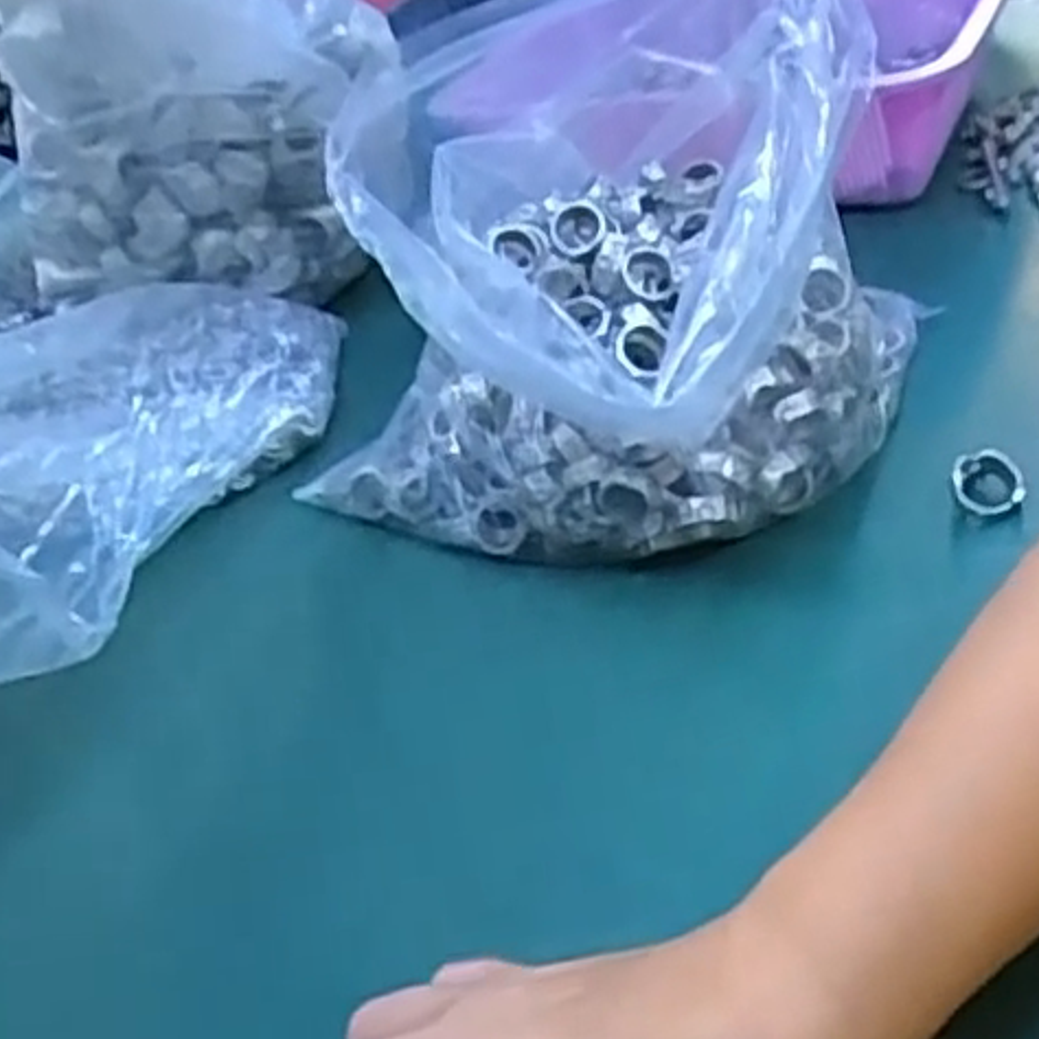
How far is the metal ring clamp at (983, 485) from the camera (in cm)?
47.9
